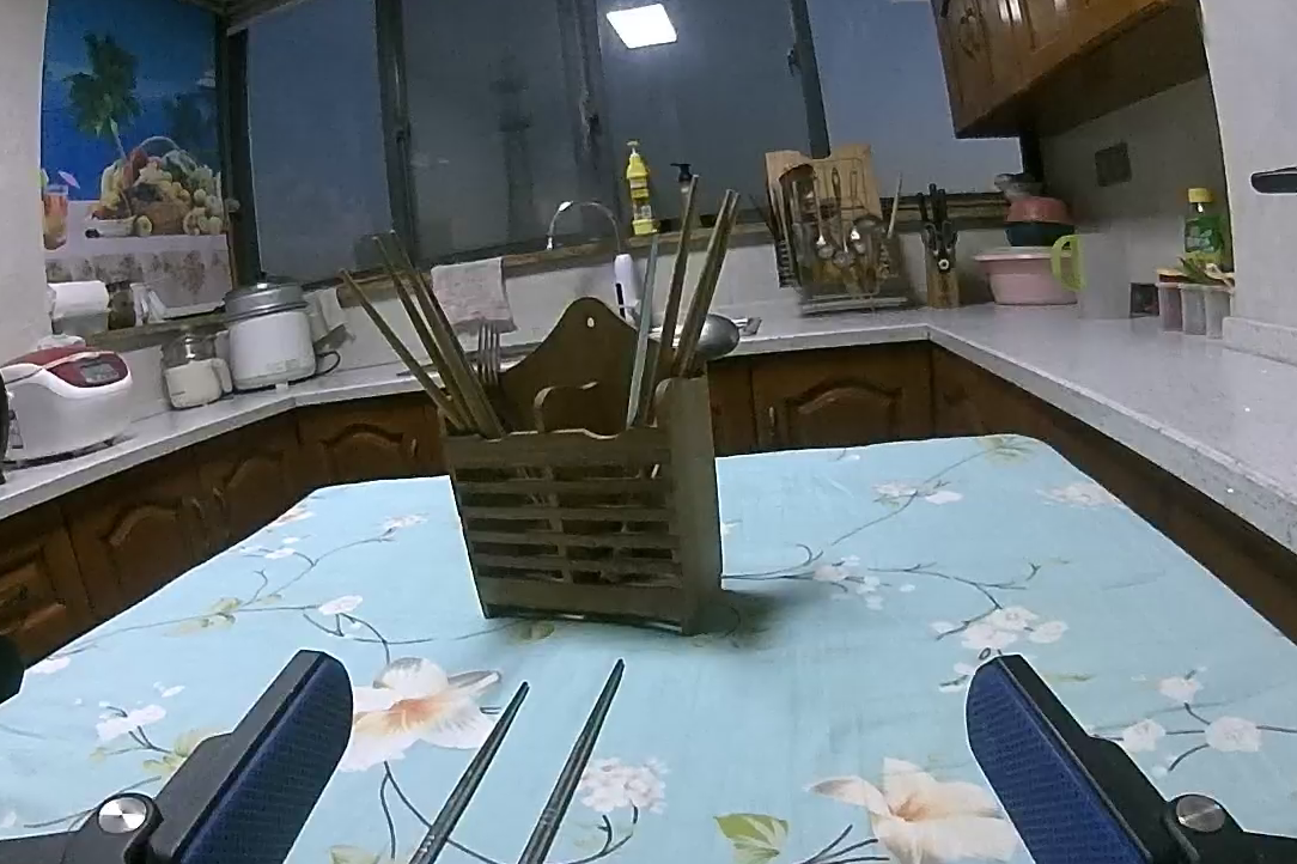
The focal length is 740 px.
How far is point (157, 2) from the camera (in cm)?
174.3
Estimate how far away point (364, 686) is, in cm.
36.6
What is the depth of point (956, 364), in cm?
114.7
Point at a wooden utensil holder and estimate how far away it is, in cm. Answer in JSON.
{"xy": [570, 521], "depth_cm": 41.1}
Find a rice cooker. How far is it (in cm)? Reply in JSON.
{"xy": [271, 342], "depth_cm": 184.5}
